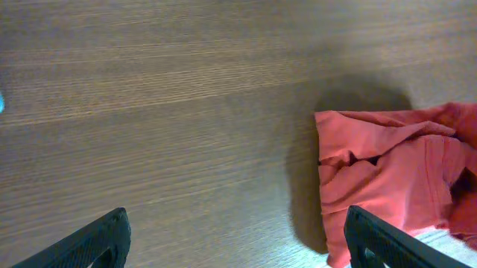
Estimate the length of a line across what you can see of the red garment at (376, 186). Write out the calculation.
Actual size ≈ 15.1 cm
Endpoints: (320, 190), (455, 181)
Apparent size = √((455 - 320)² + (190 - 181)²) = 135 px
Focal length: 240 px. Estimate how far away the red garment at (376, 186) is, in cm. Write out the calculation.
Depth = focal length · actual size / apparent size = 240 · 15.1 / 135 = 26.8 cm
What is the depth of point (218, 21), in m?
0.281
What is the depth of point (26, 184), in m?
0.220
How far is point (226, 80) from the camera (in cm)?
28.1
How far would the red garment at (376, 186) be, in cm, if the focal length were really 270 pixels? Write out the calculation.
Depth = focal length · actual size / apparent size = 270 · 15.1 / 135 = 30.2 cm
